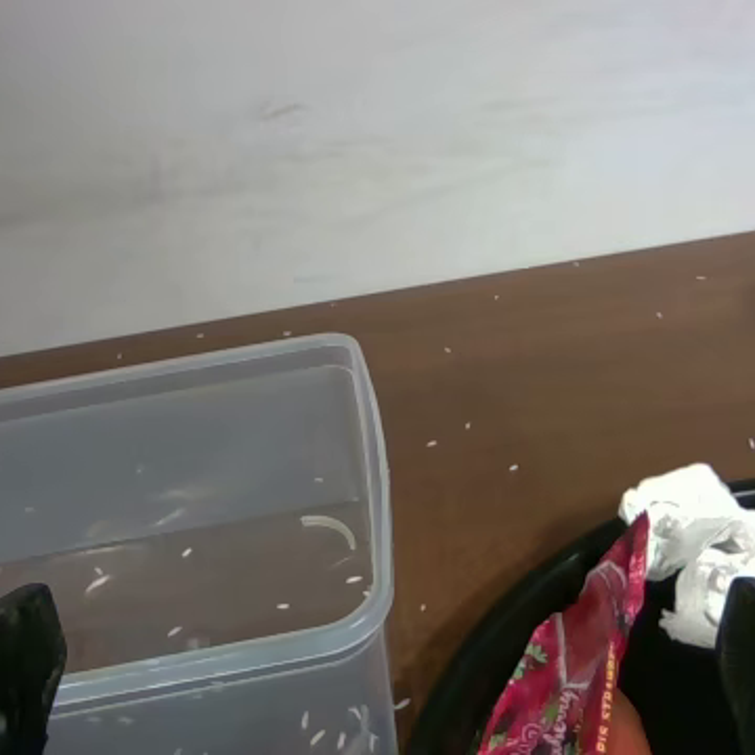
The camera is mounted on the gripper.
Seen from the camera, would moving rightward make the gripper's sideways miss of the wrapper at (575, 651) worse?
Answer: No.
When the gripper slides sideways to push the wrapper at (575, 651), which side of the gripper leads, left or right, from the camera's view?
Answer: Right.
